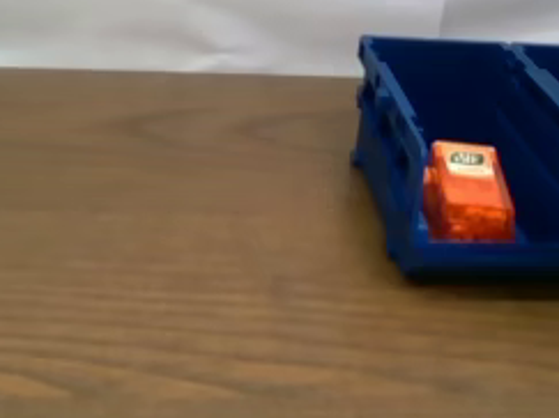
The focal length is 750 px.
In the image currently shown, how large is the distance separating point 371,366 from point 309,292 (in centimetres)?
5.7

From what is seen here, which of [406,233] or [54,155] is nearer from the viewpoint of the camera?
[406,233]

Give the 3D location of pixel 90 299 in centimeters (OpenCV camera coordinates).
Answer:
(-9.5, 4.6, 37.0)

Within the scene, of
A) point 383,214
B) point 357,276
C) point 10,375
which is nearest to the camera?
point 10,375

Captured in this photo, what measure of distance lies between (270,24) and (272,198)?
19.1 centimetres

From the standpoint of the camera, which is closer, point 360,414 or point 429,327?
point 360,414

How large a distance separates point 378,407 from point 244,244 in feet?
0.425

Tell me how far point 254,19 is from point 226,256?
25.1 cm

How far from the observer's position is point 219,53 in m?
0.605

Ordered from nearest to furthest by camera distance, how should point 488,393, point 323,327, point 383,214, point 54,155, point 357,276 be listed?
1. point 488,393
2. point 323,327
3. point 357,276
4. point 383,214
5. point 54,155

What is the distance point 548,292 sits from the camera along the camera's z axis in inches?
16.20

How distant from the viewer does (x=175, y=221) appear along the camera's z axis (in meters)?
0.434

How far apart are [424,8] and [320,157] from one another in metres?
0.175

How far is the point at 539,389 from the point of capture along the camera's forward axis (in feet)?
1.148

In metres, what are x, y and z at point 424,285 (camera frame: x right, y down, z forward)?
(0.076, 0.041, 0.405)

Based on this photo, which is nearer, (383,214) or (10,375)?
(10,375)

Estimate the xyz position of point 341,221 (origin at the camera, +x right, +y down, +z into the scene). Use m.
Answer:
(0.036, 0.007, 0.450)

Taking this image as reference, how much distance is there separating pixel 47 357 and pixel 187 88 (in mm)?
308

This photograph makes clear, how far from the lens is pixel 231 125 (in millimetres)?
545

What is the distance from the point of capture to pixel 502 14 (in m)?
0.611

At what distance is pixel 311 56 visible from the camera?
0.615m

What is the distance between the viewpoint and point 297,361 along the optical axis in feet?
1.144

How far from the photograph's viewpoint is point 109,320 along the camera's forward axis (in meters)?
0.360
